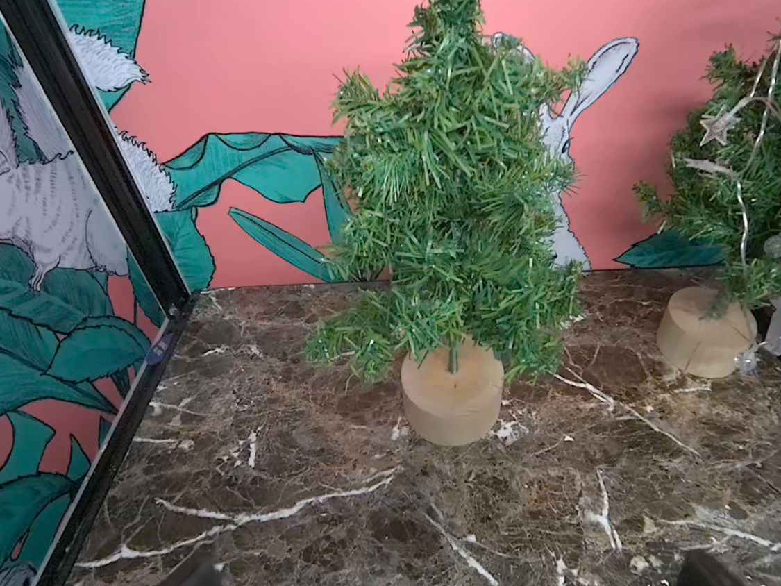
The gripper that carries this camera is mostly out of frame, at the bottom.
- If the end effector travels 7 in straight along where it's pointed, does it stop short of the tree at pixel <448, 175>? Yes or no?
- yes
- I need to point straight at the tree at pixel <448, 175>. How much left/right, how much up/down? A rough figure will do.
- Move 0 in to the right and 1 in up.
